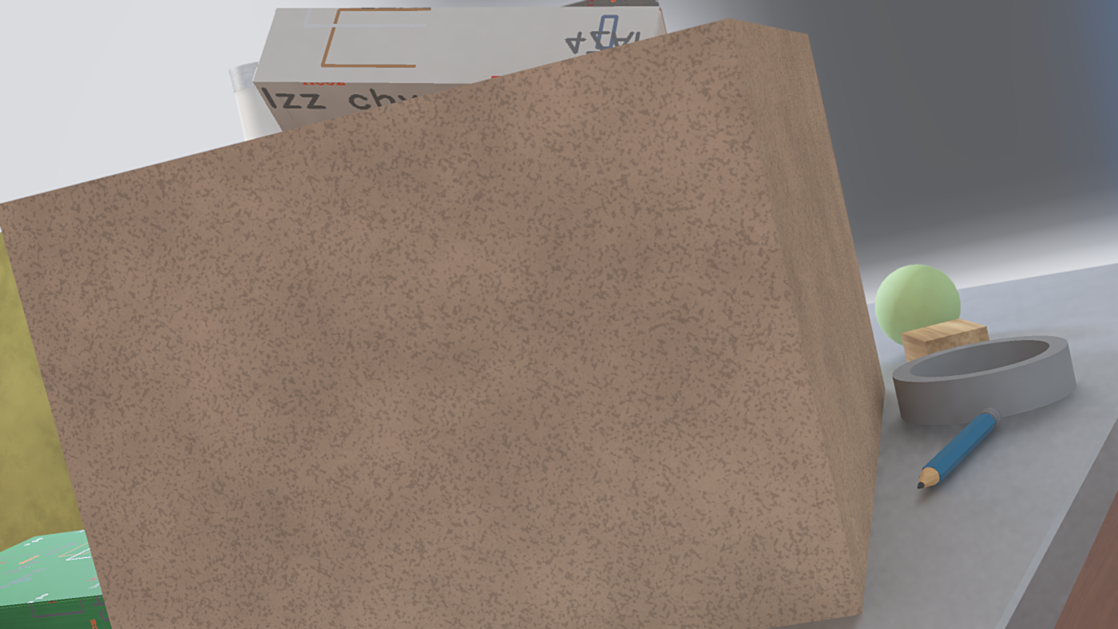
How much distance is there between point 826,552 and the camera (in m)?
0.565

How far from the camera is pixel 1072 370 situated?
83.1 cm

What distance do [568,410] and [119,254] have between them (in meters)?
0.188

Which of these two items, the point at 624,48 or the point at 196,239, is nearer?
the point at 624,48

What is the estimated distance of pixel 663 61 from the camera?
0.550 meters

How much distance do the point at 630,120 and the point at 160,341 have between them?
0.207 meters

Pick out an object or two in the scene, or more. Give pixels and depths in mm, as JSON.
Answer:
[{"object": "pencil", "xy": [959, 448], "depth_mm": 736}]

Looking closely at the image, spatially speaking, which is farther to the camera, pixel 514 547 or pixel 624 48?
pixel 514 547

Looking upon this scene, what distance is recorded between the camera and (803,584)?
56.9 cm

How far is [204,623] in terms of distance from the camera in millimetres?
627

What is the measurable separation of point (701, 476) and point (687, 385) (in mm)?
35

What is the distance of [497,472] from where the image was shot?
23.16 inches

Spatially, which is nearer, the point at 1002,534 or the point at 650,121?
the point at 650,121

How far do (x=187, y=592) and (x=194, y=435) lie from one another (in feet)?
0.216

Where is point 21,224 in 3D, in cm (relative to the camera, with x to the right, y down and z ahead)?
(-21.3, -3.6, 61.7)

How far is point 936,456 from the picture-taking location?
0.723 m

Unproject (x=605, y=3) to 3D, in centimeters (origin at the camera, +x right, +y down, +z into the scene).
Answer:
(3.2, -21.1, 105.3)

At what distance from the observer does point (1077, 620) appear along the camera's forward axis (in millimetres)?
2231
